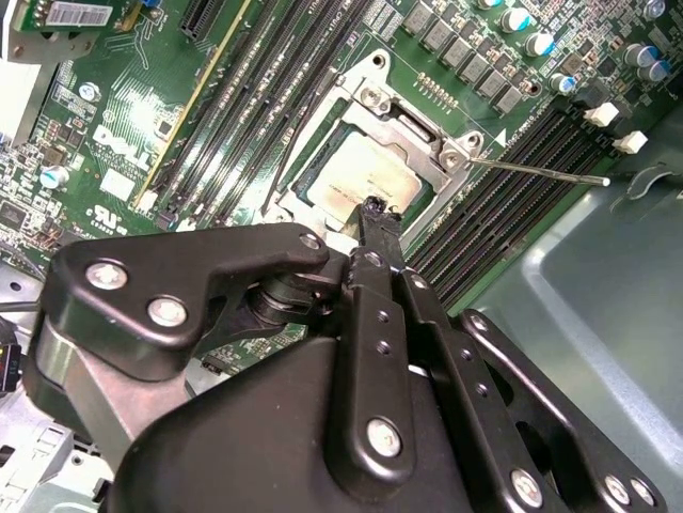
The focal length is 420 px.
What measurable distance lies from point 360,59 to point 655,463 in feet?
0.58

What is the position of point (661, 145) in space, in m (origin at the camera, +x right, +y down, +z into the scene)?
(0.145, -0.049, 0.188)

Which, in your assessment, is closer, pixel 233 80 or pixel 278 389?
pixel 278 389

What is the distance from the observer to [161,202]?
20.2 cm

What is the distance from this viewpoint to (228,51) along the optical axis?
6.79 inches

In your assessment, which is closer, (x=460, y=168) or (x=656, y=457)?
(x=656, y=457)

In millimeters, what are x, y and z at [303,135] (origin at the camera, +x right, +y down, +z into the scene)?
(-16, -53, 189)

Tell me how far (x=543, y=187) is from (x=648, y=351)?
8.6cm

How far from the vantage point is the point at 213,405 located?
0.209ft

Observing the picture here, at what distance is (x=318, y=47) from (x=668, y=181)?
159 mm

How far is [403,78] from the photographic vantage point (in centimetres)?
18.0

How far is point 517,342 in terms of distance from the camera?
0.20 meters

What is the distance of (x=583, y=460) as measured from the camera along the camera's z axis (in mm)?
85

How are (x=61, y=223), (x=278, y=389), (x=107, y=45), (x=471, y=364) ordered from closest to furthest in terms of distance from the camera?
(x=278, y=389), (x=471, y=364), (x=107, y=45), (x=61, y=223)

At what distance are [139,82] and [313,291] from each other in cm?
13.1

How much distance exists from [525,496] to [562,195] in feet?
0.56

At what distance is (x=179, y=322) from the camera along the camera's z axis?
0.07 m

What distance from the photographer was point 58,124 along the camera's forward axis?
18.6 cm

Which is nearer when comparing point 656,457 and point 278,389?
point 278,389

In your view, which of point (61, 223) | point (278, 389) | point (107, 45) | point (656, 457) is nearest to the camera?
point (278, 389)

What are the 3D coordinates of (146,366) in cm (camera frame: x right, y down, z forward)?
(-3.0, 1.7, 6.5)

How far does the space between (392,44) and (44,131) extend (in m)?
0.16

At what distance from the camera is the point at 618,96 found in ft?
0.61
